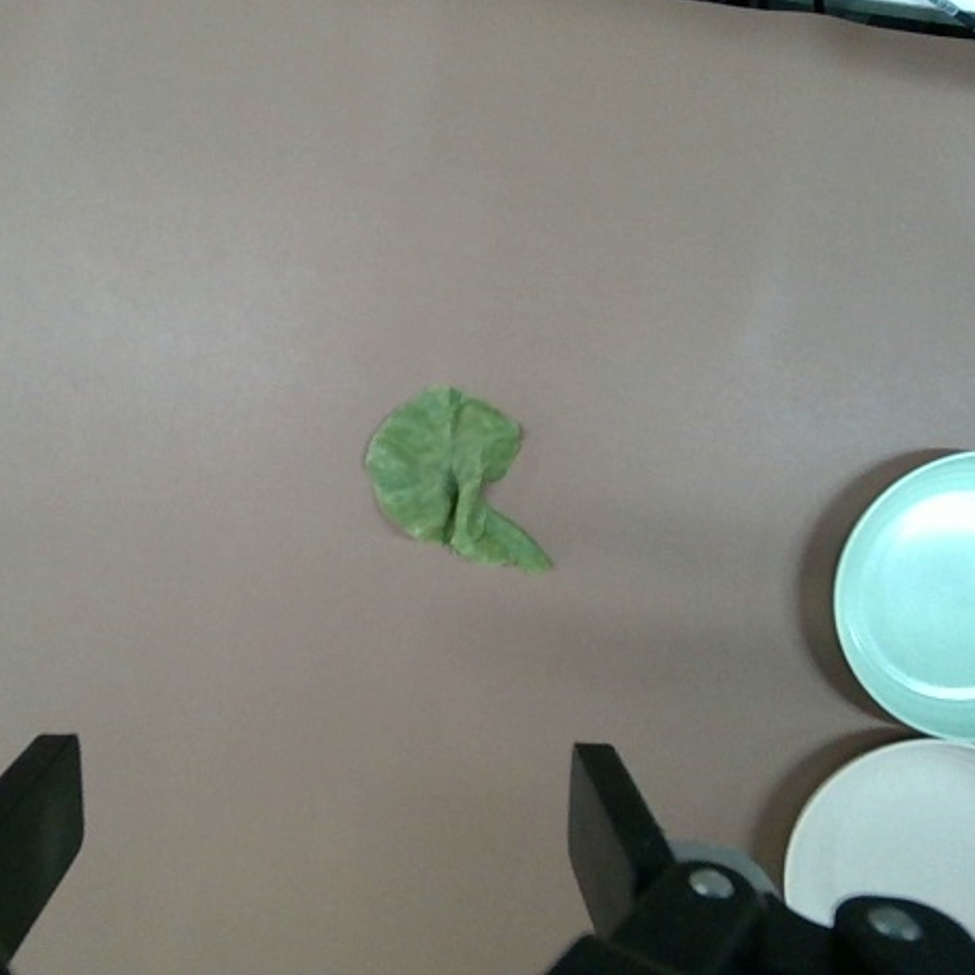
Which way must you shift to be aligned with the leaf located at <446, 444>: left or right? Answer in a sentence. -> To bring the tool in line with the leaf located at <446, 444>, nudge it right.
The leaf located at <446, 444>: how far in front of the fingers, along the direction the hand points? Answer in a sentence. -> Measured along the approach axis, the fingertips are short of the leaf located at <446, 444> by 16.5in.
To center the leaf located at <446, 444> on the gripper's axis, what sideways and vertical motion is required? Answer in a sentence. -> The sideways and vertical offset from the gripper's axis to the leaf located at <446, 444> is 2.2in to the right and 1.7in up.
